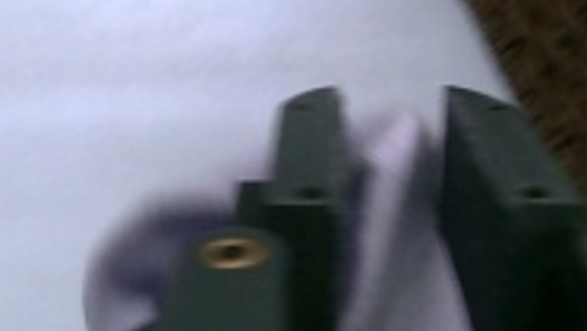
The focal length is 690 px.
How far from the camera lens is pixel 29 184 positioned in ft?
0.58

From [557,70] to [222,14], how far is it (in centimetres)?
10.5

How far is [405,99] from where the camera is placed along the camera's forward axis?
8.32 inches

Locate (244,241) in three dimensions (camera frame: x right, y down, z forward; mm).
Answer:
(-5, 8, 74)

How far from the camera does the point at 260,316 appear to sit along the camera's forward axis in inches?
2.50

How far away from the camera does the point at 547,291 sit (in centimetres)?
7.7

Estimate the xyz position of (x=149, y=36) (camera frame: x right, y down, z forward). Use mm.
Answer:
(-44, -40, 211)

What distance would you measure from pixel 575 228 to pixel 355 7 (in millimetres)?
169

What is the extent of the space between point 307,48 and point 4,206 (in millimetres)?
100

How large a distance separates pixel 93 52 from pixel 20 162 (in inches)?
1.68

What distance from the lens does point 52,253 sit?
6.57 inches

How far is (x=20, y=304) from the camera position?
0.16 meters

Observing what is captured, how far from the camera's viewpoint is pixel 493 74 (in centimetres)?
22.4

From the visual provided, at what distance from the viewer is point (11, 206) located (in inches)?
6.80

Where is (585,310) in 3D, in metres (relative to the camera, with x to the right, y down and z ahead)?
(0.029, 0.014, 0.067)

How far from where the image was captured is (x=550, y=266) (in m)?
0.08

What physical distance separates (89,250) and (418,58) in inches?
4.67

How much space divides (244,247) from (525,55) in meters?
0.16
